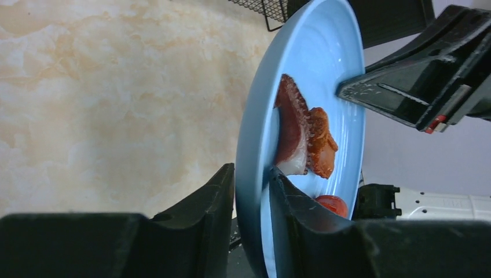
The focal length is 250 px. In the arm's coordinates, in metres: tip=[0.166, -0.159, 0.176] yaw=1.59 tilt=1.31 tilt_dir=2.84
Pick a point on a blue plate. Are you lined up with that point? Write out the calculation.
Blue plate: pixel (314, 52)
Spot straight below the gripper: (125, 188)
Gap right in the image ≈ 0.037 m
Gap up in the image ≈ 0.088 m
Image right, in the arm's axes = (cos(yaw), sin(yaw)) = (cos(1.59), sin(1.59)) = (-0.019, 1.000)
Image up, in the arm's axes = (-sin(yaw), cos(yaw)) = (-1.000, -0.019)
Move = gap right * image right + gap up * image up = 0.037 * (-0.019, 1.000) + 0.088 * (-1.000, -0.019) = (-0.089, 0.035) m
New position = tip + move = (0.166, -0.159) + (-0.089, 0.035) = (0.077, -0.124) m
Distance to move = sqrt((-0.089)^2 + 0.035^2) = 0.096 m
Lined up (within 0.02 m)? 0.096 >= 0.02, so no
